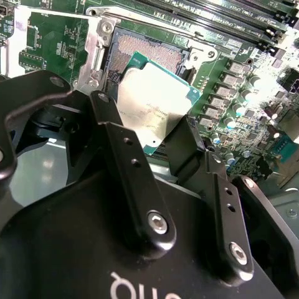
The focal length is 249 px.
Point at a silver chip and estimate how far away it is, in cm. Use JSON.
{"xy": [153, 106], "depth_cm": 15.0}
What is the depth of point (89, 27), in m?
0.170
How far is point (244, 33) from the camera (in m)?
0.181
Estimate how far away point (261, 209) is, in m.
0.110
